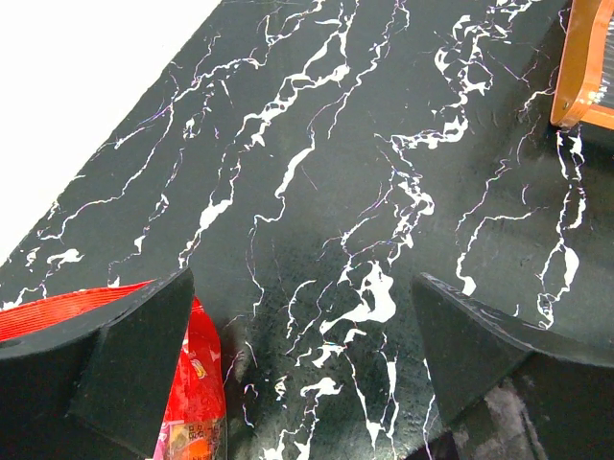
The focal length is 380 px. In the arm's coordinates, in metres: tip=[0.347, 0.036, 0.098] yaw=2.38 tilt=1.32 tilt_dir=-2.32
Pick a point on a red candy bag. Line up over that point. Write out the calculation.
Red candy bag: at (193, 433)
Spot straight below the gripper: (306, 327)
Gap right in the image: about -0.047 m
Gap up in the image: about -0.057 m
Image right, in the arm's axes = (cos(yaw), sin(yaw)) = (cos(2.38), sin(2.38)) = (-0.724, 0.690)
Image up, in the arm's axes = (-sin(yaw), cos(yaw)) = (-0.690, -0.724)
Move = gap right * image right + gap up * image up = -0.047 * (-0.724, 0.690) + (-0.057) * (-0.690, -0.724) = (0.073, 0.009) m
Goal = tip + move = (0.347, 0.036) + (0.073, 0.009) = (0.420, 0.045) m
Length of the move = sqrt(0.073^2 + 0.009^2) = 0.074 m
Lined up already (within 0.02 m)? 0.074 >= 0.02, so no
